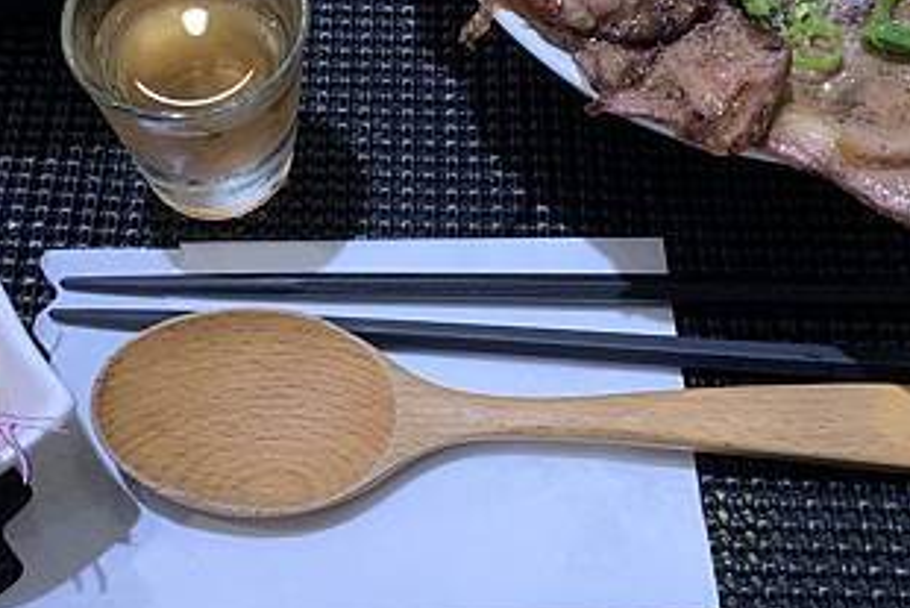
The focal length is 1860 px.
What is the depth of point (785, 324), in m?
0.417
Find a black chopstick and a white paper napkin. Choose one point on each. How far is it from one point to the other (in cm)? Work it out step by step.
Black chopstick: at (667, 350), depth ≈ 40.3 cm
White paper napkin: at (400, 527), depth ≈ 38.7 cm
Offset in the image plane ≈ 6.7 cm
Depth offset = 40.3 - 38.7 = 1.6 cm
Distance = √(offset in the image plane² + depth offset²) = √(6.7² + 1.6²) = 6.9 cm
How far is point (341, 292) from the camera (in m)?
0.415
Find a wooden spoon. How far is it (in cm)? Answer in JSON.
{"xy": [386, 415], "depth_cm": 39.3}
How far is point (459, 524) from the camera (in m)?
0.388
